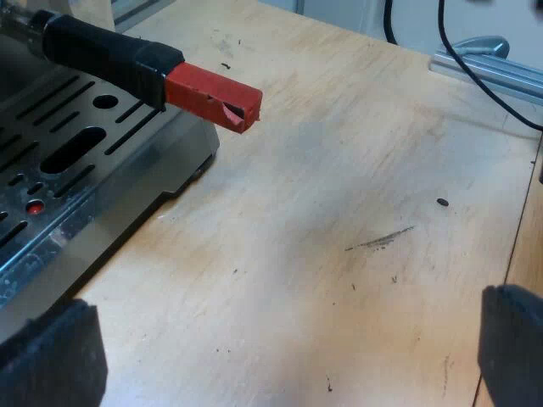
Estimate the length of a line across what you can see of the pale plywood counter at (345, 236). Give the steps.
Actual size ≈ 26.3 cm
Endpoints: (172, 202), (505, 269)
Size in pixels = sqrt((505 - 172)^2 + (269 - 202)^2) = 340 px
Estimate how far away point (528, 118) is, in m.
0.540
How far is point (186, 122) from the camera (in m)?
0.395
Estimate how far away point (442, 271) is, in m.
0.386
